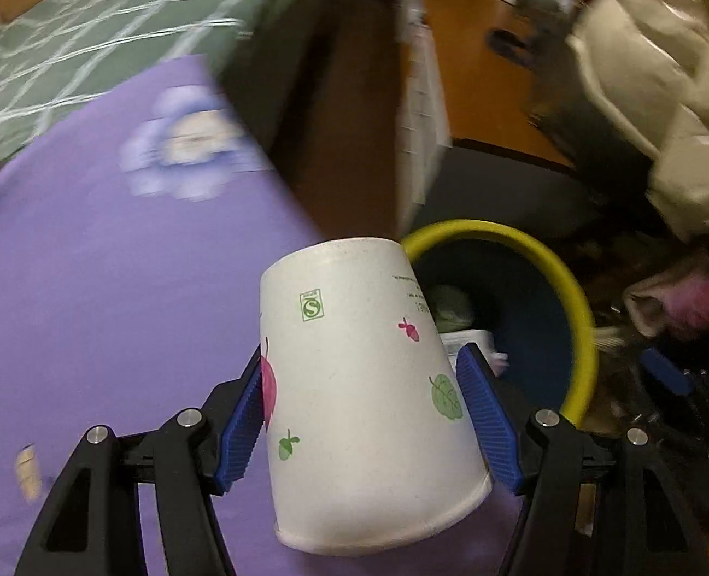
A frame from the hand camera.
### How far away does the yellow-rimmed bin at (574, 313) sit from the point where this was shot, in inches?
The yellow-rimmed bin at (574, 313) is at a depth of 11.7 inches.

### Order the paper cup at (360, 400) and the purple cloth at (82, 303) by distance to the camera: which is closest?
In the comparison between the paper cup at (360, 400) and the purple cloth at (82, 303), the closer to the camera is the paper cup.

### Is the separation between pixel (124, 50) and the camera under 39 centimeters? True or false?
false

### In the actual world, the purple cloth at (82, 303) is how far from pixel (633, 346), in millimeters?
As the crow flies, the purple cloth at (82, 303) to pixel (633, 346) is 680 millimeters.

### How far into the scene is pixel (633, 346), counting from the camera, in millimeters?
Seen from the camera, pixel (633, 346) lies at a depth of 386 millimeters.

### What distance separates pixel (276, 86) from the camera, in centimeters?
Looking through the camera, pixel (276, 86) is about 87.0 centimeters away.

